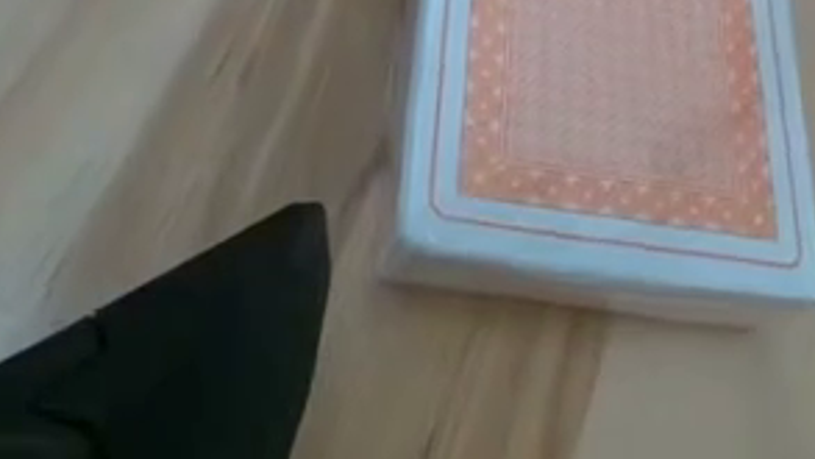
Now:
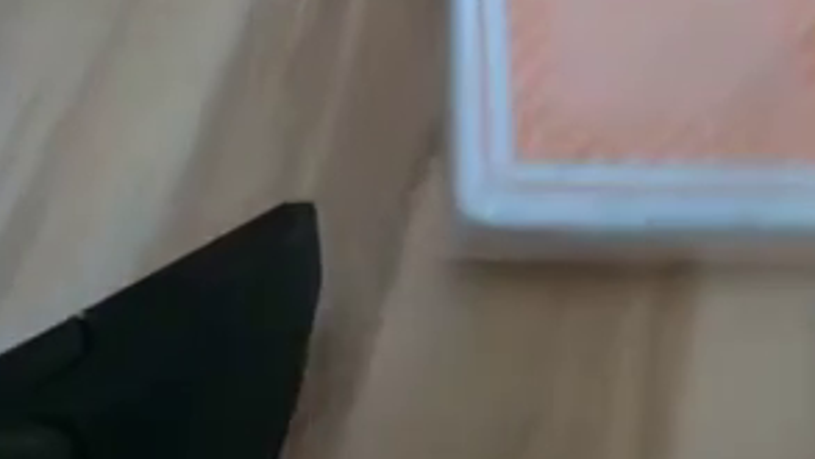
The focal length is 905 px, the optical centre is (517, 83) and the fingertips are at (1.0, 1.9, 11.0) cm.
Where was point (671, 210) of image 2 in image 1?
[596, 256]
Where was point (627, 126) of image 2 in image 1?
[566, 174]
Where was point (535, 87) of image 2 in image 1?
[484, 127]
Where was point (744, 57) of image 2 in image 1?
[680, 123]
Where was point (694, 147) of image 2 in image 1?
[626, 202]
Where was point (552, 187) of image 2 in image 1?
[488, 223]
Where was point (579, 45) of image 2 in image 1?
[531, 91]
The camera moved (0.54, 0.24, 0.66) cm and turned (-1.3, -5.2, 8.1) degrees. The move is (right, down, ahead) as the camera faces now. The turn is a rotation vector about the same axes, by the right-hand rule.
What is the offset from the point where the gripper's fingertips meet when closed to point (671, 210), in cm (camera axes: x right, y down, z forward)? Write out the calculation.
Match in image 1: (596, 256)
Lens distortion: small
Without the rotation = (596, 256) rotated by (1.3, 5.2, -8.1) degrees = (701, 218)
Parallax in x = 701 − 671 = 30 px
Pixels from centre = 701 − 517 = 184 px
Depth = (focal length × move right − pixels from centre × move ahead) / parallax = (905 × 0.54 − 184 × 0.66) / 30 = (488.7 − 121.44) / 30 = 367.26 / 30 = 12.2 cm
Right of the camera = (x − centre x) × depth / focal length = (671 − 517) × 12.2 / 905 = 2.1 cm
Down from the camera = (y − centre y) × depth / focal length = (210 − 83) × 12.2 / 905 = 1.7 cm
From the fingertips = (right, down, depth) − fingertips = (2.1, 1.7, 12.2) − (1.0, 1.9, 11.0) = (1.1, -0.2, 1.2) cm
Would the fingertips close on that exact spot? maybe
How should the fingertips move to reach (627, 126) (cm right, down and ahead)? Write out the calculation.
Match in image 1: (566, 174)
Lens distortion: small
Without the rotation = (566, 174) rotated by (1.3, 5.2, -8.1) degrees = (660, 140)
Parallax in x = 660 − 627 = 33 px
Pixels from centre = 660 − 517 = 143 px
Depth = (focal length × move right − pixels from centre × move ahead) / parallax = (905 × 0.54 − 143 × 0.66) / 33 = (488.7 − 94.38) / 33 = 394.32 / 33 = 11.9 cm
Right of the camera = (x − centre x) × depth / focal length = (627 − 517) × 11.9 / 905 = 1.4 cm
Down from the camera = (y − centre y) × depth / focal length = (126 − 83) × 11.9 / 905 = 0.6 cm
From the fingertips = (right, down, depth) − fingertips = (1.4, 0.6, 11.9) − (1.0, 1.9, 11.0) = (0.4, -1.3, 0.9) cm
Would the fingertips close on that exact spot? maybe
